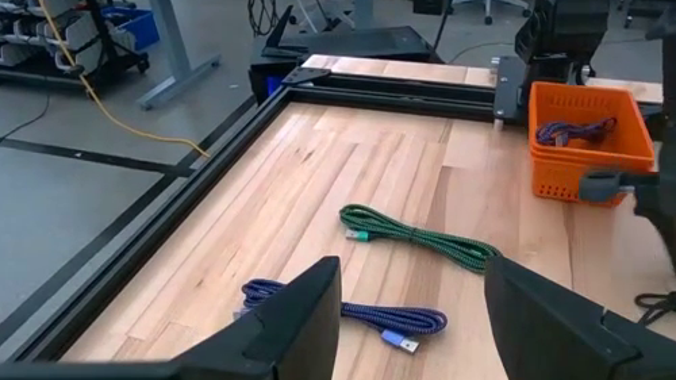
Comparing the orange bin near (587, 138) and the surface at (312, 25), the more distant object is the surface at (312, 25).
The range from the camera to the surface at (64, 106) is 2898 mm.
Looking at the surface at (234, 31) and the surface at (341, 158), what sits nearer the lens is the surface at (341, 158).
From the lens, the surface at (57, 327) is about 361 mm away.
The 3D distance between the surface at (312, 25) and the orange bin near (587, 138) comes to 3145 mm.
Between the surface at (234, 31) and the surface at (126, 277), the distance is 3744 mm.
